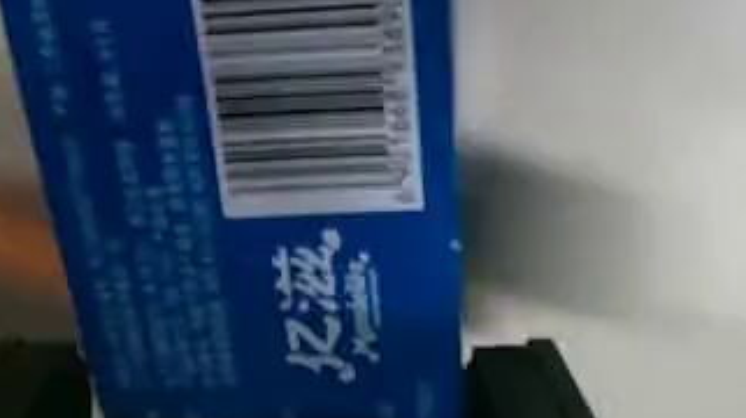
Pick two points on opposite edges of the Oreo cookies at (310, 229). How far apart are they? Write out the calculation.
True span ~ 5.2 cm
Endpoints: (58, 240), (457, 224)
Span in pixels = sqrt((457 - 58)**2 + (240 - 224)**2) = 399 px
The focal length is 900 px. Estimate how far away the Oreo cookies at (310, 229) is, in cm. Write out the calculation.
Depth = focal length * true span / span in pixels = 900 * 5.2 / 399 = 11.7 cm
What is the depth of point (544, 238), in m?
0.181
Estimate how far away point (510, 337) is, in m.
0.191
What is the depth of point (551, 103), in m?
0.170
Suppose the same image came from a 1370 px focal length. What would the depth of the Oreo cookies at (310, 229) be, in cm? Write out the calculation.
Depth = focal length * true span / span in pixels = 1370 * 5.2 / 399 = 17.9 cm
